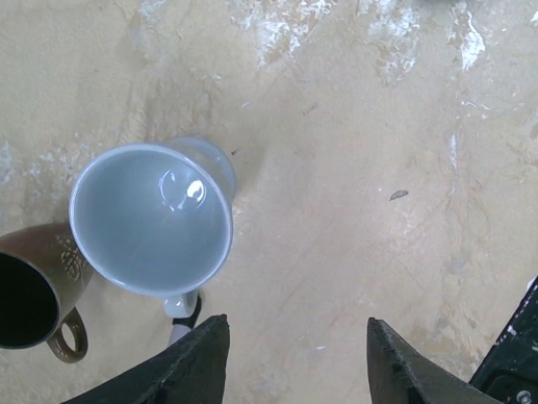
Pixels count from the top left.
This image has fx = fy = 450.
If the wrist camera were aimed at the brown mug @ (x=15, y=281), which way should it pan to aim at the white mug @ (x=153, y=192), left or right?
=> right
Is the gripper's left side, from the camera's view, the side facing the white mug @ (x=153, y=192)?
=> yes
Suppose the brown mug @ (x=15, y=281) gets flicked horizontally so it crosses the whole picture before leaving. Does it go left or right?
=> right
